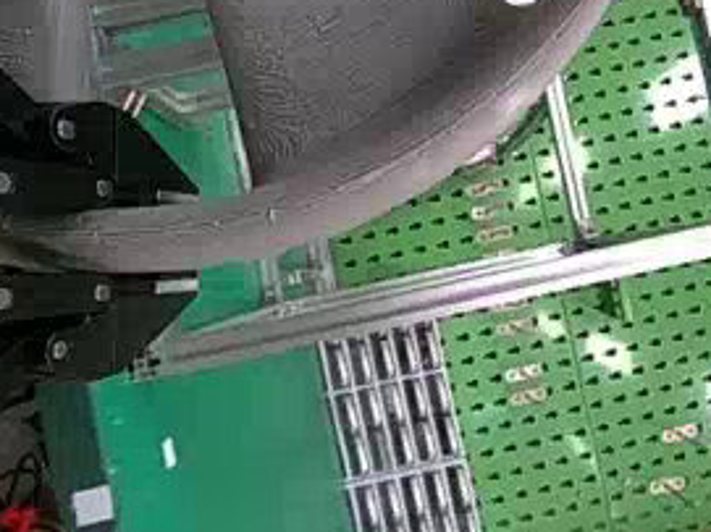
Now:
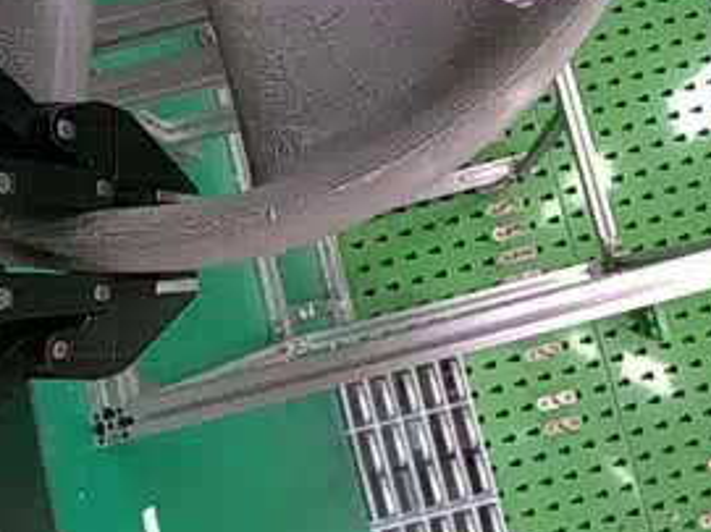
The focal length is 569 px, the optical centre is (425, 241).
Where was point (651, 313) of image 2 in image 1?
[617, 293]
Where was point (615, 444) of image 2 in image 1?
[575, 415]
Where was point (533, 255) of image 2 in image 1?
[509, 235]
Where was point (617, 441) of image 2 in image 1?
[578, 412]
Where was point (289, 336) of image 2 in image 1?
[280, 300]
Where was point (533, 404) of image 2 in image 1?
[502, 376]
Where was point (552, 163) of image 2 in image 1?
[531, 148]
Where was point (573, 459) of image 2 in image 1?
[536, 428]
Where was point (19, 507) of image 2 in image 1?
[68, 427]
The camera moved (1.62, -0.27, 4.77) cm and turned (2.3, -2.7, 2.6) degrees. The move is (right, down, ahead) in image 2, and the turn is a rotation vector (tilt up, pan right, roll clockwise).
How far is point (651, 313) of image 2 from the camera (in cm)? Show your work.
In image 1: (617, 293)
Lens distortion: small
Corrected for the turn = (617, 293) rotated by (-2.3, 2.7, -2.6) degrees = (651, 308)
Shift in y = 308 - 313 = -5 px, too small to triangulate
Depth ≈ 109.9 cm
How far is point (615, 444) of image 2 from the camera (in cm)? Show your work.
In image 1: (575, 415)
Lens distortion: small
Corrected for the turn = (575, 415) rotated by (-2.3, 2.7, -2.6) degrees = (615, 435)
Shift in y = 435 - 444 = -9 px, too small to triangulate
Depth ≈ 112.1 cm
